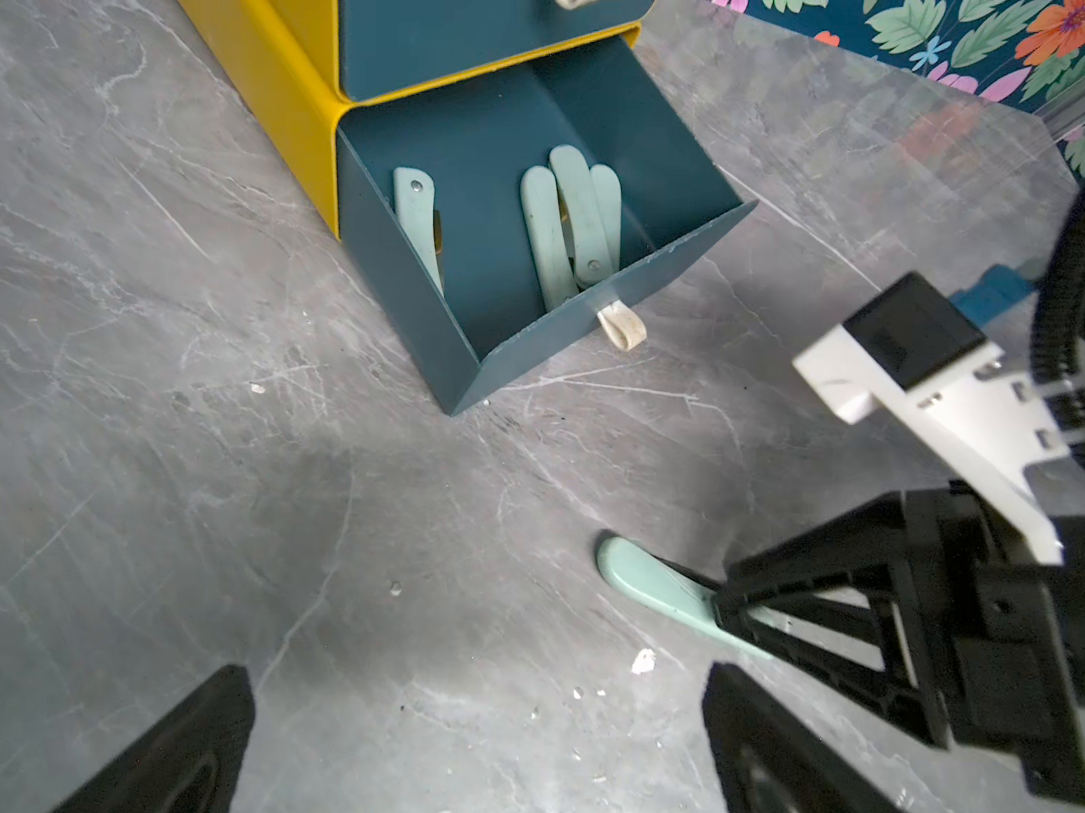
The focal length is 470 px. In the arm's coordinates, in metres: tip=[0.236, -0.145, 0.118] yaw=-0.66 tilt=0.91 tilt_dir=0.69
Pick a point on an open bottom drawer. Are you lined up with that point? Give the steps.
Open bottom drawer: at (487, 166)
Where the gripper would land, going straight down: (413, 664)
Gap right in the image ≈ 0.027 m
Gap up in the image ≈ 0.257 m
Image right, in the arm's axes = (cos(yaw), sin(yaw)) = (cos(-0.66), sin(-0.66)) = (0.790, -0.613)
Image up, in the arm's axes = (-sin(yaw), cos(yaw)) = (0.613, 0.790)
Move = gap right × image right + gap up × image up = 0.027 × (0.790, -0.613) + 0.257 × (0.613, 0.790) = (0.179, 0.186) m
Target = tip + move = (0.236, -0.145) + (0.179, 0.186) = (0.415, 0.041) m
Length of the move = √(0.179² + 0.186²) = 0.258 m
Lined up (within 0.02 m)? 0.258 ≥ 0.02, so no
